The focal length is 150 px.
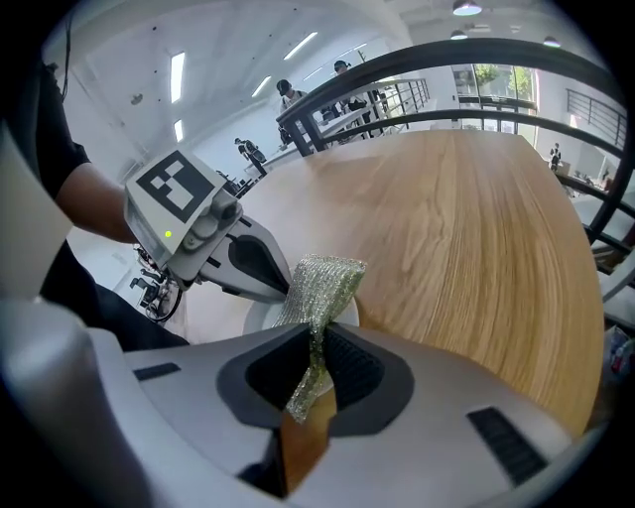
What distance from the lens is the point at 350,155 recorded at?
42.8 centimetres

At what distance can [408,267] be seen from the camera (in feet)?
0.477

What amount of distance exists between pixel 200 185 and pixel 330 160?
481mm

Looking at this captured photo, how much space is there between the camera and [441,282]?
119 millimetres

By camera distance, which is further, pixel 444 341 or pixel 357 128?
pixel 357 128

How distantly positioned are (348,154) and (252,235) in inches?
17.62

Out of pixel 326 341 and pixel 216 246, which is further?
pixel 216 246

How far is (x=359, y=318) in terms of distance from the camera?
140 mm

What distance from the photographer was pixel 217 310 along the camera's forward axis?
257 mm

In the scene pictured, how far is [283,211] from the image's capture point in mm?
386

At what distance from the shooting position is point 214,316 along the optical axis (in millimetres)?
250

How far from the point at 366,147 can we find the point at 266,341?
0.550 meters

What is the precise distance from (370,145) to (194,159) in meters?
0.491

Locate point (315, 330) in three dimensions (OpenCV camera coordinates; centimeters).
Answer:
(-0.3, 5.9, 10.5)

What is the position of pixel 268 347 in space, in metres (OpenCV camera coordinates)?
(-0.026, 0.050, 0.068)

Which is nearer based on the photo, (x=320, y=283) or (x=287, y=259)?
(x=320, y=283)

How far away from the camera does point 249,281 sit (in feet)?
0.498

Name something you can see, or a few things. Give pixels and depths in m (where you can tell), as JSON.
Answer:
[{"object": "curved railing", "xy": [466, 53]}, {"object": "cloth", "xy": [322, 283], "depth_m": 0.116}]
